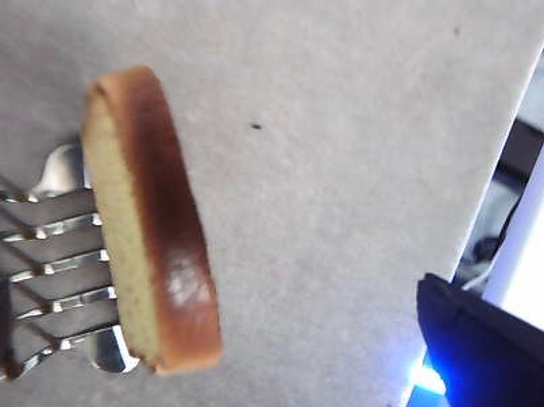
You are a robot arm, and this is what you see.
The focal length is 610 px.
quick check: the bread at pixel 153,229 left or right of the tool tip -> left
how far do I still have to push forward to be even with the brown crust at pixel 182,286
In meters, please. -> 0.038 meters
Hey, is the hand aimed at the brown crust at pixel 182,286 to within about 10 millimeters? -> no
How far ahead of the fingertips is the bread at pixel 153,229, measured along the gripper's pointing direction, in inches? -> 1.7 inches
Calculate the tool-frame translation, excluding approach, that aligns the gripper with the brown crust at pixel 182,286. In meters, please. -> left: 0.009 meters, down: 0.020 meters
